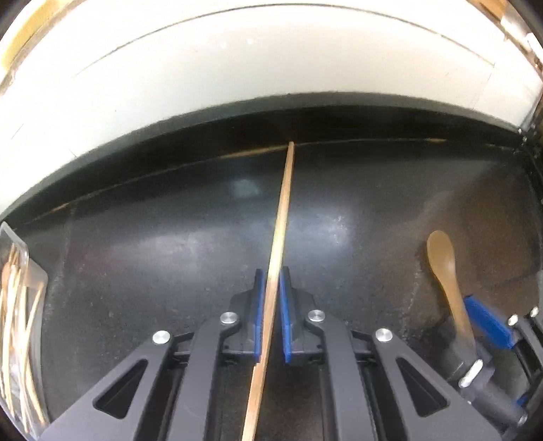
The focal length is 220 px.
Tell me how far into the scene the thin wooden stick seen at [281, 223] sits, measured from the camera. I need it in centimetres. 13.6 cm.
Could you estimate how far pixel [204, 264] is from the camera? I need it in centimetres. Maybe 13.5 cm.
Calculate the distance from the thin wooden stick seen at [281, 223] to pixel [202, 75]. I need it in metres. Roughly 0.116 m in a straight line.
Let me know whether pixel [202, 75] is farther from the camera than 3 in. Yes
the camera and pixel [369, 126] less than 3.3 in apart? No
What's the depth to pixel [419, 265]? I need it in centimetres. Somewhere near 12.5 cm.
